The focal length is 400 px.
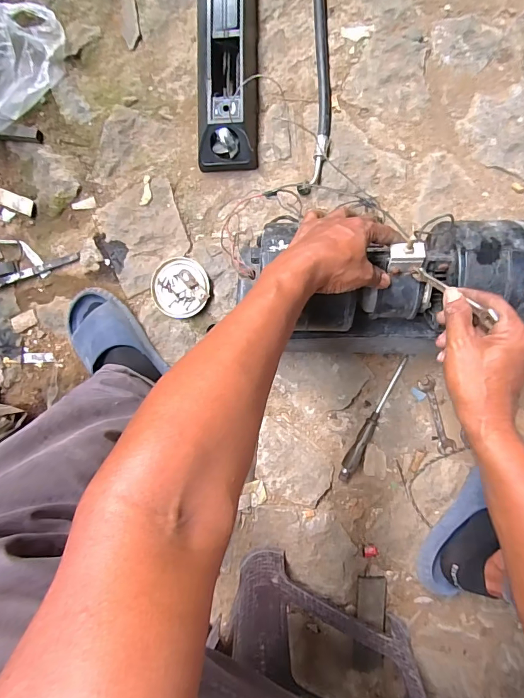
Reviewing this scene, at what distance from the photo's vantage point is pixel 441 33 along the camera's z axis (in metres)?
0.676

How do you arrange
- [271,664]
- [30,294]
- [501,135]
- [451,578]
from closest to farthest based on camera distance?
[271,664] → [451,578] → [501,135] → [30,294]

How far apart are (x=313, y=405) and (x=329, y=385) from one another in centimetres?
4.6

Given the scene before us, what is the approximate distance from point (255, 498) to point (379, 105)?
2.375ft

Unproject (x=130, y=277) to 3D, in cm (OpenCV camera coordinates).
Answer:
(-23.9, -13.0, 72.1)

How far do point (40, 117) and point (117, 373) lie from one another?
52.3 cm

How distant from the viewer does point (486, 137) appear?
0.675 meters

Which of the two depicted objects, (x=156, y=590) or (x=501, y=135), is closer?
(x=156, y=590)

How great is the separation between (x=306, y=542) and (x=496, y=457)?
1.497ft

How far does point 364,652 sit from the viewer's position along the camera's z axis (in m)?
0.695

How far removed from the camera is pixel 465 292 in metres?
0.385

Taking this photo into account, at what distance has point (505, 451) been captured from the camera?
13.04 inches

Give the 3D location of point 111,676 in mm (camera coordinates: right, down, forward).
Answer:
(-59, 128, 154)

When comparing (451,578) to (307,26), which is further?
(307,26)

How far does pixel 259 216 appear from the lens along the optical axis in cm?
70.6

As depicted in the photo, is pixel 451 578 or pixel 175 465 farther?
pixel 451 578

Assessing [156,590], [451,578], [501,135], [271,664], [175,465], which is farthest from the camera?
[501,135]

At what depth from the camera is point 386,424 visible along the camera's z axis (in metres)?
0.701

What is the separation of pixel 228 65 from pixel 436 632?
1.054 metres

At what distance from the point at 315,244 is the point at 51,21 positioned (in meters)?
0.734

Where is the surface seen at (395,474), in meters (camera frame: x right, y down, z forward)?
(0.237, 0.223, 0.702)

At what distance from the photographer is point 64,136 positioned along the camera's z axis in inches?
28.24

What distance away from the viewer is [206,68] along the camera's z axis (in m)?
0.645
